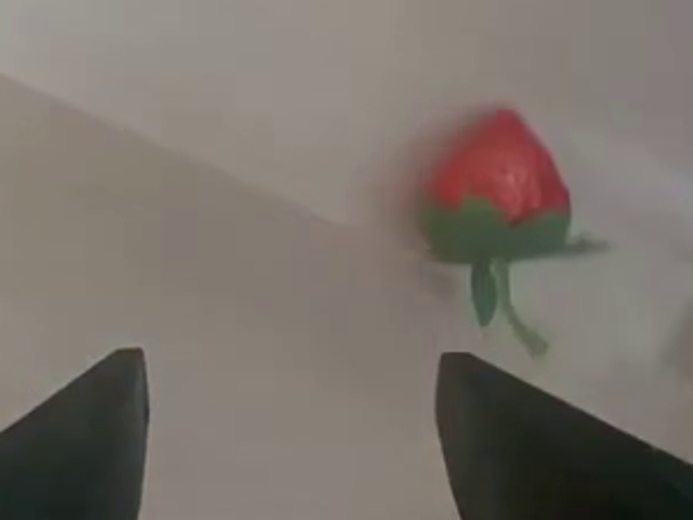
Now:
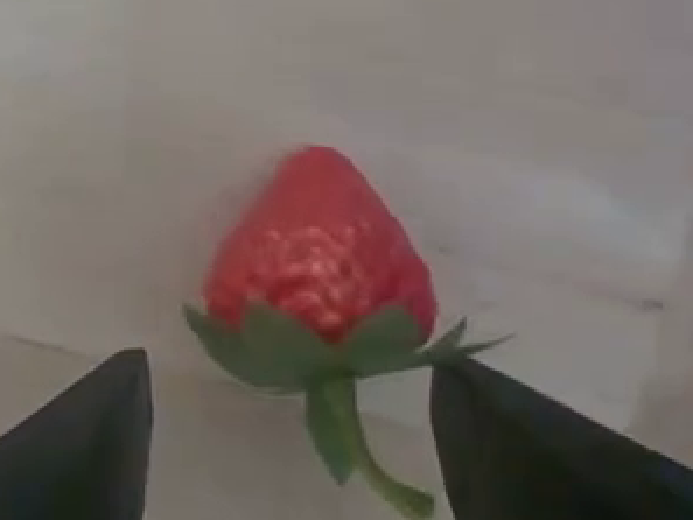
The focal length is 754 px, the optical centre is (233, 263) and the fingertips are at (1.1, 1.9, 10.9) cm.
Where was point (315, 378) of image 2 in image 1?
[486, 252]
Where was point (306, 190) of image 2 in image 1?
[503, 133]
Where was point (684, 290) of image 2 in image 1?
out of view
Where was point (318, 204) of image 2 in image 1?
[510, 142]
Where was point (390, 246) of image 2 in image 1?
[550, 174]
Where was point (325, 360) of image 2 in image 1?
[499, 239]
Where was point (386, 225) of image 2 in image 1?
[547, 161]
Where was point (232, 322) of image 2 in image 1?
[453, 205]
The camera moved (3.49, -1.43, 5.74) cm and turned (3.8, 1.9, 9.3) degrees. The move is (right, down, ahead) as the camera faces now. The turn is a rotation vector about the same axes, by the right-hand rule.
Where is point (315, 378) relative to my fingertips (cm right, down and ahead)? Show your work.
In image 1: (486, 252)
Lens distortion: small
Without the rotation = (486, 252) rotated by (-3.8, -1.9, -9.3) degrees = (457, 263)
Disparity in x = 457 - 315 = 142 px
Pixels from centre = 457 - 233 = 224 px
Depth = (focal length · move right - pixels from centre · move ahead) / disparity = (754 · 3.49 - 224 · 5.74) / 142 = (2631.46 - 1285.76) / 142 = 1345.7 / 142 = 9.5 cm
Right of the camera = (x - centre x) · depth / focal length = (315 - 233) · 9.5 / 754 = 1.0 cm
Down from the camera = (y - centre y) · depth / focal length = (378 - 263) · 9.5 / 754 = 1.4 cm
From the fingertips = (right, down, depth) - fingertips = (1.0, 1.4, 9.5) - (1.1, 1.9, 10.9) = (-0.1, -0.5, -1.4) cm
Between the fingers? yes
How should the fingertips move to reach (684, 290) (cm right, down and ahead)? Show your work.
In image 1: out of view, so can't triangulate
Estimated depth ≈ 12.2 cm
Right of the camera = (x - centre x) · depth / focal length = (684 - 233) · 12.2 / 754 = 7.3 cm
Down from the camera = (y - centre y) · depth / focal length = (290 - 263) · 12.2 / 754 = 0.4 cm
From the fingertips = (right, down, depth) - fingertips = (7.3, 0.4, 12.2) - (1.1, 1.9, 10.9) = (6.2, -1.5, 1.3) cm
Between the fingers? no
